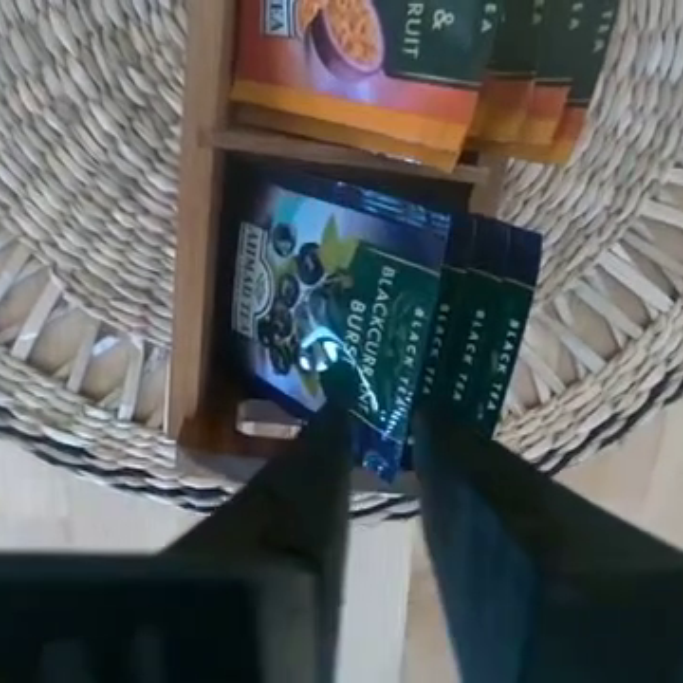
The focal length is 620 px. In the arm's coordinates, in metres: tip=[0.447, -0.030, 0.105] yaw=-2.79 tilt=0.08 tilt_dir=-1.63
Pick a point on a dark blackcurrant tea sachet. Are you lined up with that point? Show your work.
Dark blackcurrant tea sachet: at (317, 323)
Spot straight below the gripper: (358, 370)
Offset right in the picture ≈ -0.010 m
Offset up in the picture ≈ 0.009 m
Picture right, in the arm's axes = (cos(yaw), sin(yaw)) = (cos(-2.79), sin(-2.79)) = (-0.939, -0.344)
Picture up, in the arm's axes = (-sin(yaw), cos(yaw)) = (0.344, -0.939)
Move = offset right × picture right + offset up × picture up = -0.010 × (-0.939, -0.344) + 0.009 × (0.344, -0.939) = (0.012, -0.005) m
Target = tip + move = (0.447, -0.030) + (0.012, -0.005) = (0.459, -0.035) m
Length of the move = √(0.012² + (-0.005)²) = 0.013 m
Lined up (within 0.02 m)? 0.013 < 0.02, so yes
